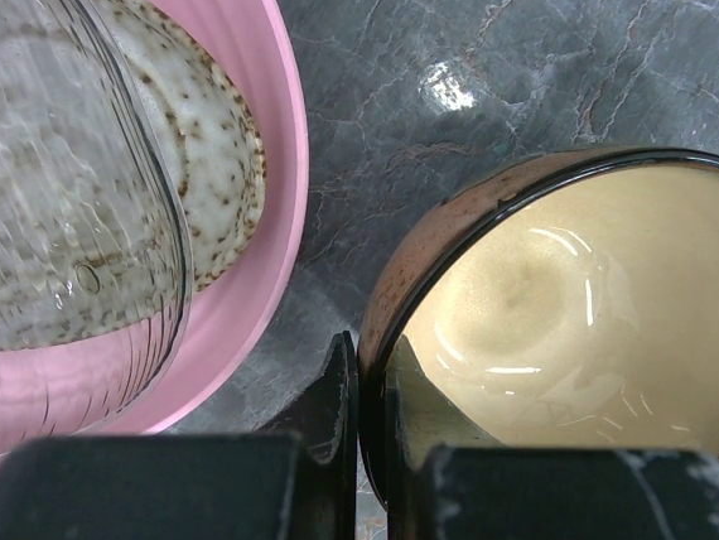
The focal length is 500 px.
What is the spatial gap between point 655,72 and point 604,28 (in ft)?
0.083

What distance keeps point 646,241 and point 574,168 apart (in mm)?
69

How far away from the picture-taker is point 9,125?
0.139 m

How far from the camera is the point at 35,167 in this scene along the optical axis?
14.4cm

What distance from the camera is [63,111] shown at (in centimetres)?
13.9

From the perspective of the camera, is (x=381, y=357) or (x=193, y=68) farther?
(x=193, y=68)

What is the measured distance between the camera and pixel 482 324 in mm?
179

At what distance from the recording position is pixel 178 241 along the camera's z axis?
0.154 meters

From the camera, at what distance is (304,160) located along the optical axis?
134 millimetres

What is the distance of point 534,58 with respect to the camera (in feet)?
0.523

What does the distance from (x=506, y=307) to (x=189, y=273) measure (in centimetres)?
10.9

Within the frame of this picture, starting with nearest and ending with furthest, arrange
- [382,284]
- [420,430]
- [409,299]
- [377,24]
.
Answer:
1. [420,430]
2. [409,299]
3. [382,284]
4. [377,24]

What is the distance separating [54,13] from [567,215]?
6.02 inches

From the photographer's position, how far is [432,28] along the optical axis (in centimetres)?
15.3

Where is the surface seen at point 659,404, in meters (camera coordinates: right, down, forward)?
(0.104, 0.047, 0.165)

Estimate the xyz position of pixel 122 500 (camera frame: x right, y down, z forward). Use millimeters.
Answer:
(-16, 15, 33)

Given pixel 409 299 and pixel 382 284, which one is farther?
pixel 382 284

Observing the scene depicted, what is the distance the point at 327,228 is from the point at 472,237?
0.078 meters

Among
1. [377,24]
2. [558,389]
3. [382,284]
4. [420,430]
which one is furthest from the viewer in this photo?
[558,389]

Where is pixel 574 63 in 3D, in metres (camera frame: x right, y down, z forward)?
(0.071, -0.068, 0.161)

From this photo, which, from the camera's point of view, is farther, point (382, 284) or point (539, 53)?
point (539, 53)

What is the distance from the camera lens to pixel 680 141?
0.176m

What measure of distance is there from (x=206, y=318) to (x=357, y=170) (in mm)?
69
